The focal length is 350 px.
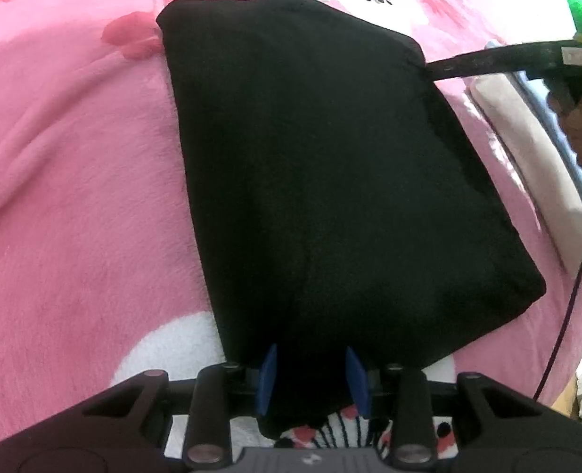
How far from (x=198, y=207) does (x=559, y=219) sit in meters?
0.353

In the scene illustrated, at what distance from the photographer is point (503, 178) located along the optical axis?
12.23 inches

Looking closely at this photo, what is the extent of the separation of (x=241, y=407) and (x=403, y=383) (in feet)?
0.158

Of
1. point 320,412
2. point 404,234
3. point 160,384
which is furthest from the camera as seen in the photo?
point 404,234

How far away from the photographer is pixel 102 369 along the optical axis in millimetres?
129

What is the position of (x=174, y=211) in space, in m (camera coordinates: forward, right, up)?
(0.167, -0.058, 0.013)

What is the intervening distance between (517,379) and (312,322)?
0.185 metres

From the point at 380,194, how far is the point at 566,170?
0.880 ft

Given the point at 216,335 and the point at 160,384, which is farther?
the point at 216,335

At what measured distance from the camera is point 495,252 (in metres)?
0.218

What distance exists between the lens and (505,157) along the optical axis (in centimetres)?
33.2

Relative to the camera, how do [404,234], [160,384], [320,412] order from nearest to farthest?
[160,384] → [320,412] → [404,234]

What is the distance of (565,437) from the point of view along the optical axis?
4.6 centimetres

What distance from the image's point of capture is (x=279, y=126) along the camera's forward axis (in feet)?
0.588

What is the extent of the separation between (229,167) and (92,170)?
73 mm

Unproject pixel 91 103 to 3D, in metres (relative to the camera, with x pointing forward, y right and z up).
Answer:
(0.170, -0.116, 0.080)

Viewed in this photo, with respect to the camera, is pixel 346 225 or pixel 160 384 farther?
pixel 346 225

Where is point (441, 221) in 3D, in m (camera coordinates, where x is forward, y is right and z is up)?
(0.201, 0.092, 0.010)

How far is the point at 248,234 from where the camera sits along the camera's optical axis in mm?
168

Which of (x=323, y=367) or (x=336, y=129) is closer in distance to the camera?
(x=323, y=367)

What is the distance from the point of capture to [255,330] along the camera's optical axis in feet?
0.501

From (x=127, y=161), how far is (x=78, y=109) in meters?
0.052

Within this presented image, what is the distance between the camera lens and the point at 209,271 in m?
0.159
